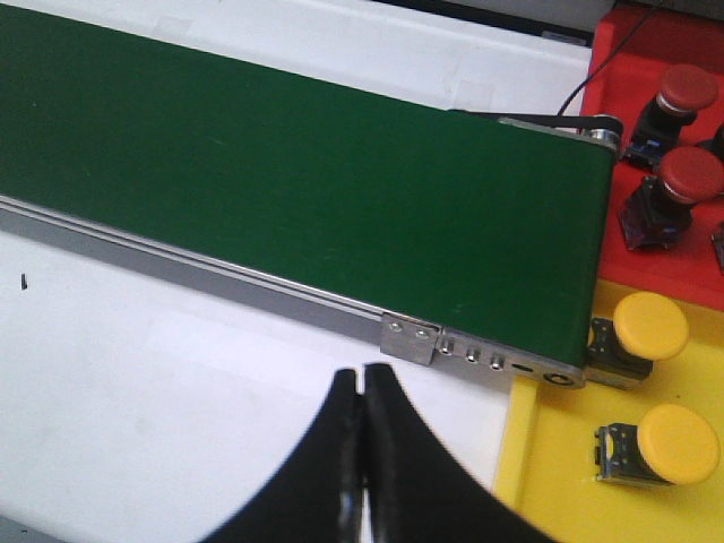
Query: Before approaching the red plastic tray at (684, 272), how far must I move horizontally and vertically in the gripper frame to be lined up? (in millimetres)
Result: 223 mm to the right; 75 mm down
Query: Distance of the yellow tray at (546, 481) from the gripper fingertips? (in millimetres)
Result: about 264 mm
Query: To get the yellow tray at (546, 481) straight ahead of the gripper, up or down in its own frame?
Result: down
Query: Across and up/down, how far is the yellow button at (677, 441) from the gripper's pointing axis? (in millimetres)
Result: 150 mm to the right; 107 mm down
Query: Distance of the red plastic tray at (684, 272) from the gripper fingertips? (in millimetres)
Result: about 356 mm
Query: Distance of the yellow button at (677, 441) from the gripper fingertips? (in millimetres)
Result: about 223 mm
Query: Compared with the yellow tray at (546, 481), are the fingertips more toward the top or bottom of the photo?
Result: top
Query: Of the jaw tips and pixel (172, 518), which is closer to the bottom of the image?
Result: pixel (172, 518)
